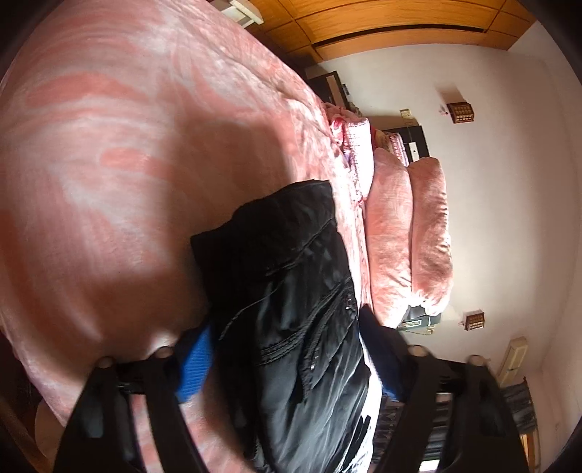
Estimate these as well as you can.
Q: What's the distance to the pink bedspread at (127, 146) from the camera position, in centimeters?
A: 7.4cm
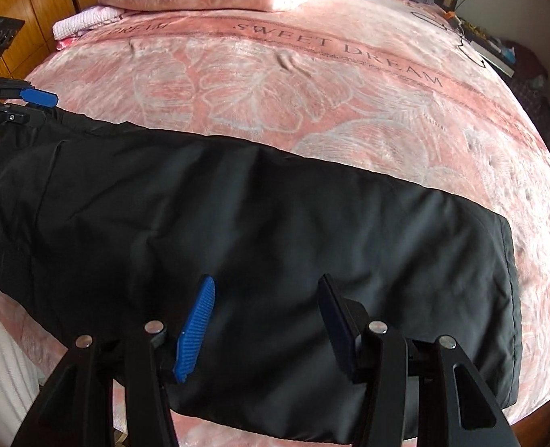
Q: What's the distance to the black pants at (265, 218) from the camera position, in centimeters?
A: 16.5cm
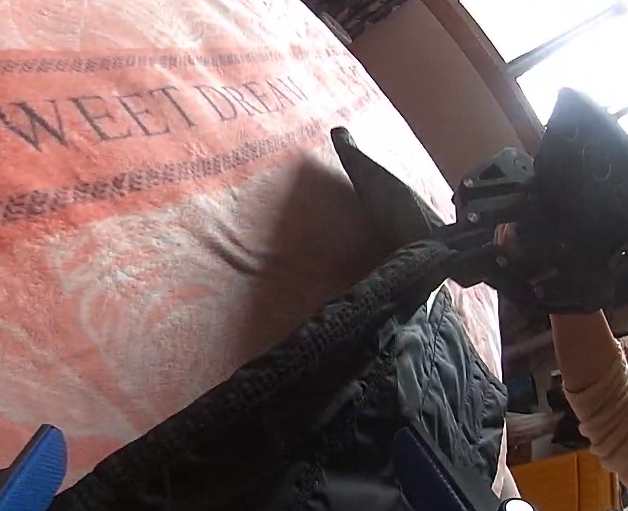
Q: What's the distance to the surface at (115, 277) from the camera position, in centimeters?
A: 17.7cm
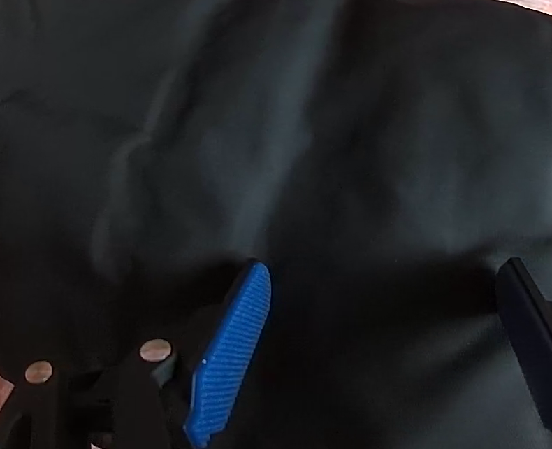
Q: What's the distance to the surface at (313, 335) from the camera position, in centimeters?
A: 12.4cm
